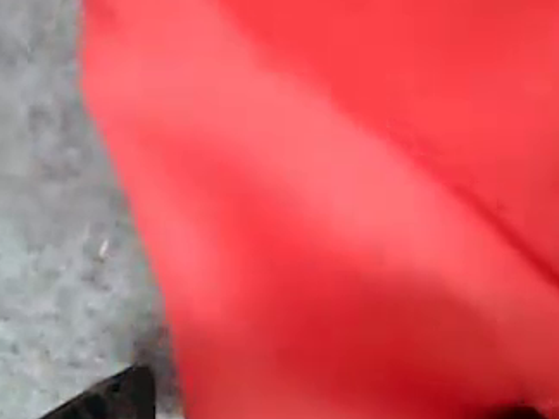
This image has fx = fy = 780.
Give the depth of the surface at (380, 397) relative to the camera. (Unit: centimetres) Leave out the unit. 11.3
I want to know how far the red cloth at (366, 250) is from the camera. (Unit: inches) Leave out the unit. 3.9
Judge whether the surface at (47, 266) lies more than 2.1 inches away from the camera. Yes
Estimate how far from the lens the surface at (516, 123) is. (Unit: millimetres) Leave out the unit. 86
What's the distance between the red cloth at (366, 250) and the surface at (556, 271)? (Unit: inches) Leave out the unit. 0.9
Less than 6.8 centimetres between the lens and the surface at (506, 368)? No
